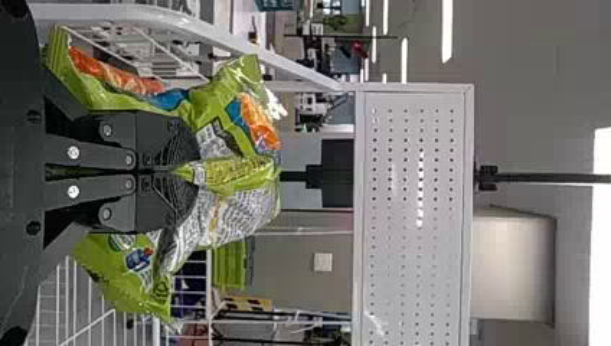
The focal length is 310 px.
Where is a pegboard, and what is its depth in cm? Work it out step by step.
Location: (414, 137)
Opposite edges: (356, 219), (470, 219)
Apparent size = 470 - 356 = 114 px
Real size: about 18.4 cm
Depth = focal length * real size / apparent size = 310 * 18.4 / 114 = 50.0 cm
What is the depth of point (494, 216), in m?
2.141
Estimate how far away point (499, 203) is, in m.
2.678
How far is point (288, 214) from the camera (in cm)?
224.8
